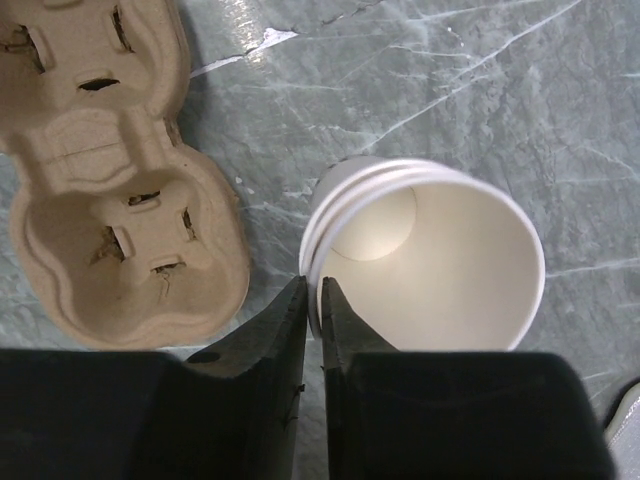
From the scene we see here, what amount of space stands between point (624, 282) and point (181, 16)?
0.39 m

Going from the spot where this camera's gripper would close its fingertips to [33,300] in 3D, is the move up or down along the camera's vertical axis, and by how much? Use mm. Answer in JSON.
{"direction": "down", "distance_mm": 24}

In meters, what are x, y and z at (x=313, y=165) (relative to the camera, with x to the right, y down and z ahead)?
(-0.009, -0.049, 0.266)

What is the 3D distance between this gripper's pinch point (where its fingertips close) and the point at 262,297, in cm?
14.9

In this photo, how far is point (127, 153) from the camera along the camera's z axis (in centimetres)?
18.3

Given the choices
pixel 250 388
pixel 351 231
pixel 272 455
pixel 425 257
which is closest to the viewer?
pixel 250 388

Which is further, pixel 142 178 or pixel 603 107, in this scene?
pixel 603 107

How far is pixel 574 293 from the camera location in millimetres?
329

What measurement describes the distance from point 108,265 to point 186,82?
0.378 ft

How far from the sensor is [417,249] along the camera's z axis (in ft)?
0.69

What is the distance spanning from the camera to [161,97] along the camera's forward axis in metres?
0.18

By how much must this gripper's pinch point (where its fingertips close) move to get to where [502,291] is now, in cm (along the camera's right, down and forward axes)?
(7.7, 0.3, 1.1)

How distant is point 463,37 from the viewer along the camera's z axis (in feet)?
0.84

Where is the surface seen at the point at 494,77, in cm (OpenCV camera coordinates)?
(11.4, -10.9, 26.5)

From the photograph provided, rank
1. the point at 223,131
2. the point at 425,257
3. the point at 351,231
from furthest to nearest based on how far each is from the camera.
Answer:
the point at 223,131 → the point at 351,231 → the point at 425,257

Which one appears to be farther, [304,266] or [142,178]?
[142,178]

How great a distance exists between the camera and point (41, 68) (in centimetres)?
20.3

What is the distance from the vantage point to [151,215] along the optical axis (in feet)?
0.77

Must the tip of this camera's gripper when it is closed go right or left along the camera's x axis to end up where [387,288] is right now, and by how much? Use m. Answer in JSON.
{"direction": "right", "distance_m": 0.037}

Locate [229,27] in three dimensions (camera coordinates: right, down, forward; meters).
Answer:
(-0.059, -0.126, 0.234)

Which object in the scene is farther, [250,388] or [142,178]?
[142,178]

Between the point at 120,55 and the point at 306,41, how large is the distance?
4.18 inches

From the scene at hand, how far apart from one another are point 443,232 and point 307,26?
15.2 centimetres

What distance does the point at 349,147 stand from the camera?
0.872ft

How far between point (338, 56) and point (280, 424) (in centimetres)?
22.3

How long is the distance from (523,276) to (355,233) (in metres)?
0.10

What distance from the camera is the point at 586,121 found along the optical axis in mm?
284
